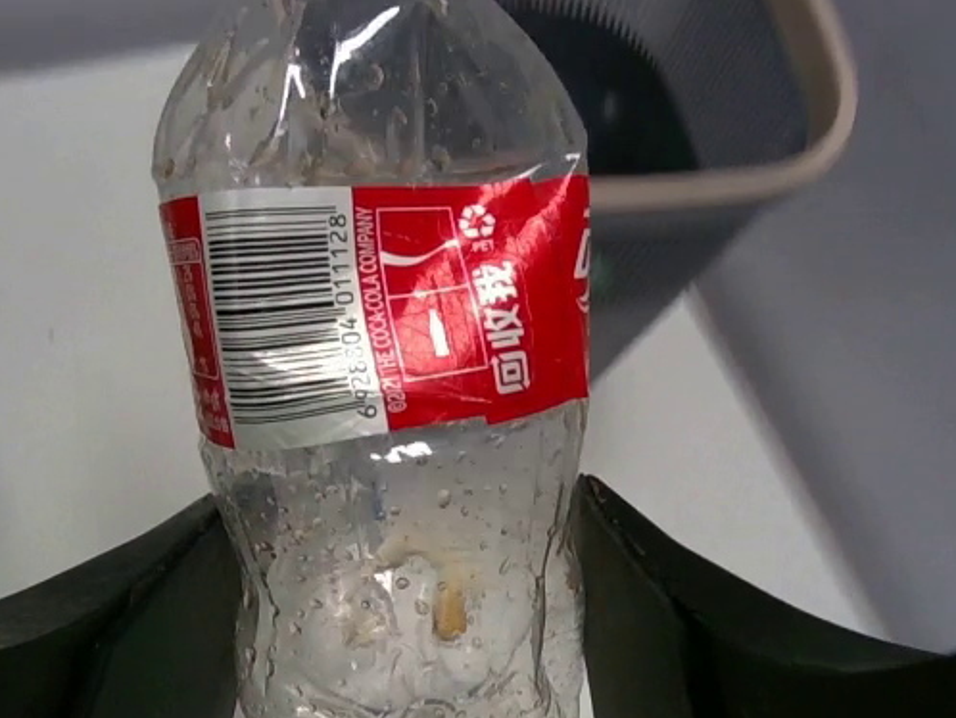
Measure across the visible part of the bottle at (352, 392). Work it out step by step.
Physical span ≈ 5.4 cm
Opposite edges: (194, 392), (586, 392)
Apparent span = 586 − 194 = 392 px
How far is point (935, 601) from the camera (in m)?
0.521
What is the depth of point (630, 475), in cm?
56.8
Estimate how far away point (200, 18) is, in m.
0.706
